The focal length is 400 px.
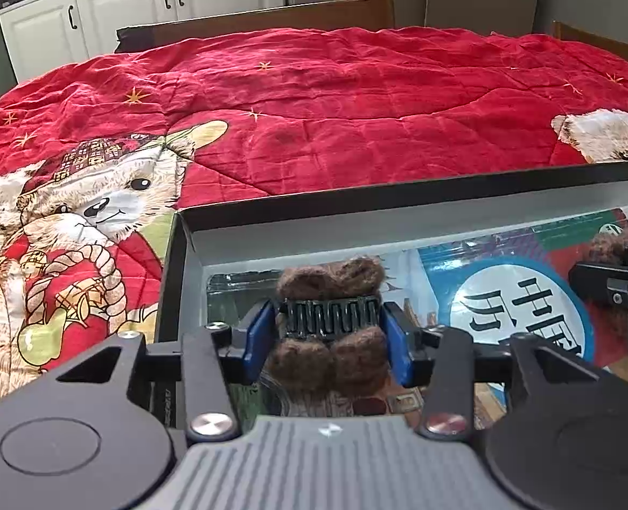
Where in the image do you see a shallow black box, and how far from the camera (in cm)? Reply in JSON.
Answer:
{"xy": [417, 188], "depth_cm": 19.5}

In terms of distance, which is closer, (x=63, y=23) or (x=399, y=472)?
(x=399, y=472)

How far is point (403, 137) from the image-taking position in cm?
28.6

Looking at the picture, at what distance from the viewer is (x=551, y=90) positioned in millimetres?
348

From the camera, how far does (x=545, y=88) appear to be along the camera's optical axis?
0.352 metres

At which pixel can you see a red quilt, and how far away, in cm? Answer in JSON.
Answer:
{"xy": [336, 96], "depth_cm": 33.1}

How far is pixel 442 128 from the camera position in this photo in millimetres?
292

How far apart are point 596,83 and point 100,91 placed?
57.4 cm

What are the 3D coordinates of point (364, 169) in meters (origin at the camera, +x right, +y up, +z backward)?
(0.034, 0.057, -0.264)

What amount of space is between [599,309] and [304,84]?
30.0cm

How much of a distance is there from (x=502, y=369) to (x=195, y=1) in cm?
169.1

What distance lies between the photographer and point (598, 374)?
68 millimetres

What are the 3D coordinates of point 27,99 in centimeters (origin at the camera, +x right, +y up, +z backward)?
(-34.7, 17.4, -36.3)

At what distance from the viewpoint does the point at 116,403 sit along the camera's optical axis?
66mm

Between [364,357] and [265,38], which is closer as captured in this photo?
[364,357]

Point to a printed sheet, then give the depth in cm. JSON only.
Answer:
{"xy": [514, 301], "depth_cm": 18.0}

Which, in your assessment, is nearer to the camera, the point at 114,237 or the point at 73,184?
the point at 114,237

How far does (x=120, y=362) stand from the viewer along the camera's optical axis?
0.268ft

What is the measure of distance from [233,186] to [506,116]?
0.771ft

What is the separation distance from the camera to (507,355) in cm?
8.8
